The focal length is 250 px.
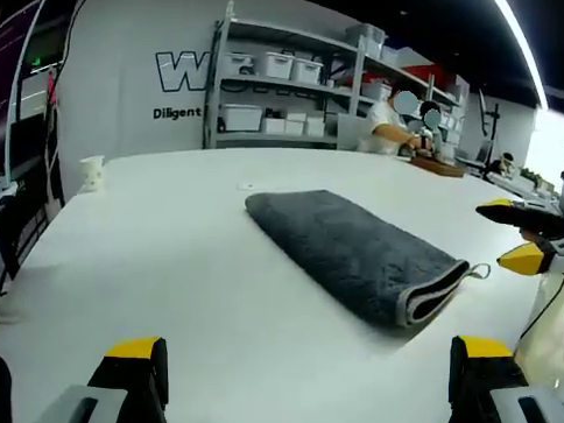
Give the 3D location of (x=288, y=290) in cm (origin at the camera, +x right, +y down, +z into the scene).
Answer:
(0.6, 8.7, 26.2)

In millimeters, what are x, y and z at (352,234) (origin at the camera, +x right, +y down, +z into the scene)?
(99, 32, 338)

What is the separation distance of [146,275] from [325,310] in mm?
214

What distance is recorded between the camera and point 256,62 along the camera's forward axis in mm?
2081

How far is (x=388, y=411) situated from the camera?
0.127m

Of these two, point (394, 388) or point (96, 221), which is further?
point (96, 221)

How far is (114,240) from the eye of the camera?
32.2 cm

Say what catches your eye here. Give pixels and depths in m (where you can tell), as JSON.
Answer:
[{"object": "white table", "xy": [219, 338], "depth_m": 0.194}, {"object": "white cup", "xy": [91, 169]}, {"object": "bench", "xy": [389, 180]}, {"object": "folded dark grey towel", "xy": [347, 251], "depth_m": 0.293}]

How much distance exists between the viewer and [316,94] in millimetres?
2974

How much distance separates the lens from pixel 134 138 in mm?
2230

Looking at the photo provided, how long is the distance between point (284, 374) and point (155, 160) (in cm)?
92.0

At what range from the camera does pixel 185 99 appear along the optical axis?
234.9cm

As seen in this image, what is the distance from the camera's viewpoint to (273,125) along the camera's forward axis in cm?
256.0

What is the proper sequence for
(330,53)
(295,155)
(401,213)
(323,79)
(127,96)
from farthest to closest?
1. (323,79)
2. (330,53)
3. (127,96)
4. (295,155)
5. (401,213)

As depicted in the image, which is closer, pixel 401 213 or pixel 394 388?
pixel 394 388

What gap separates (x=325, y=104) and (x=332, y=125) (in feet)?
1.175

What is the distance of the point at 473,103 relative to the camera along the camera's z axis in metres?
4.248

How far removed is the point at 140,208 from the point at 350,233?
1.309 feet
